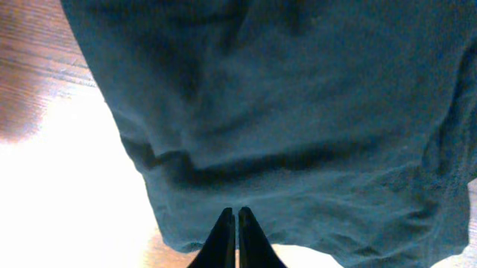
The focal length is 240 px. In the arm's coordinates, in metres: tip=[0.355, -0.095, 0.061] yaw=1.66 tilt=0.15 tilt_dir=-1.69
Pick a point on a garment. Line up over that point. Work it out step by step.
Garment: pixel (292, 104)
Spot straight below the gripper: (253, 147)
Gap right in the image ≈ 0.022 m
Gap up in the image ≈ 0.028 m
Image right, in the arm's axes = (cos(yaw), sin(yaw)) = (cos(1.66), sin(1.66)) = (-0.089, 0.996)
Image up, in the arm's axes = (-sin(yaw), cos(yaw)) = (-0.996, -0.089)
Move = gap right × image right + gap up × image up = 0.022 × (-0.089, 0.996) + 0.028 × (-0.996, -0.089) = (-0.030, 0.019) m
New position = tip + move = (0.355, -0.095) + (-0.030, 0.019) = (0.325, -0.076) m
Distance to move = √((-0.030)² + 0.019²) = 0.036 m
Lined up before the move (within 0.02 m)? 0.036 ≥ 0.02, so no
